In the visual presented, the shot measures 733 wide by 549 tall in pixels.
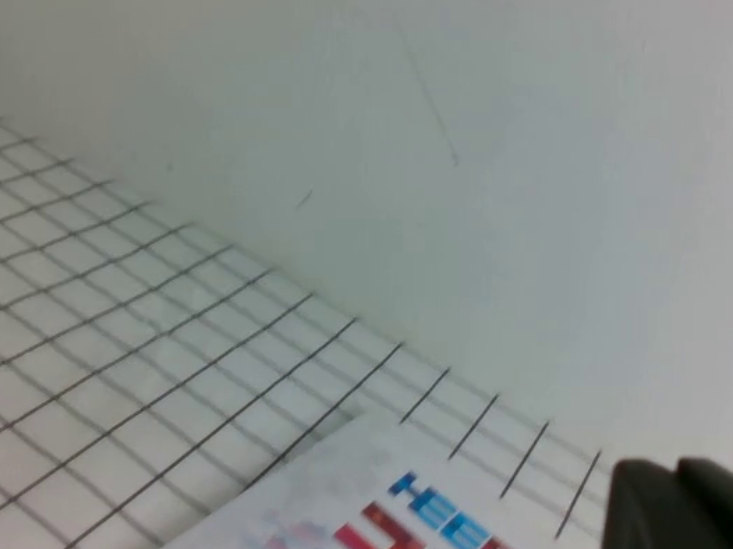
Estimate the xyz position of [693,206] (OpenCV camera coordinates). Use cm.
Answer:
(23.3, -4.8, 61.5)

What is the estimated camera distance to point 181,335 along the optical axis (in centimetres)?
70.1

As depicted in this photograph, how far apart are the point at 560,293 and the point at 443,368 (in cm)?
14.1

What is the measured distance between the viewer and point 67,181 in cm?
84.3

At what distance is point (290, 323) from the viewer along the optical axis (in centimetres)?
76.6

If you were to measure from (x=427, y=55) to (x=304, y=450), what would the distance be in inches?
12.58

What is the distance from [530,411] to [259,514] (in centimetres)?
30.7

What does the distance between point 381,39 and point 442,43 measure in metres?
0.051

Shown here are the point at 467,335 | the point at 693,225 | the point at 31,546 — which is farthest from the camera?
the point at 467,335

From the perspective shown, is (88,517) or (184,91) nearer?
(88,517)

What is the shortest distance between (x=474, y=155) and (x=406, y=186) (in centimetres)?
7.1

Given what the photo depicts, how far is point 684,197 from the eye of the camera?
0.614m

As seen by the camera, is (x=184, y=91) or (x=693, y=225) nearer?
(x=693, y=225)

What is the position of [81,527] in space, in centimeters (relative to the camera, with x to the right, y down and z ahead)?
(-17.7, 15.8, 51.3)

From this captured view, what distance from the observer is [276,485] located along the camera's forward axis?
0.580m

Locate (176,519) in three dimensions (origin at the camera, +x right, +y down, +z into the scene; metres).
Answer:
(-0.125, 0.161, 0.542)

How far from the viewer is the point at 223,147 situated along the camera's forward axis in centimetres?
78.1

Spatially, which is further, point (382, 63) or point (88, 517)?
point (382, 63)

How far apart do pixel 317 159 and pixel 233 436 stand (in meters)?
0.264

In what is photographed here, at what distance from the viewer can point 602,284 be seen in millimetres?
677

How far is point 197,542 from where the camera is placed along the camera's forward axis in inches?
20.36

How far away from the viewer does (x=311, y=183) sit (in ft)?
2.499

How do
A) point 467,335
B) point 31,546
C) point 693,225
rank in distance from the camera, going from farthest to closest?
point 467,335, point 693,225, point 31,546
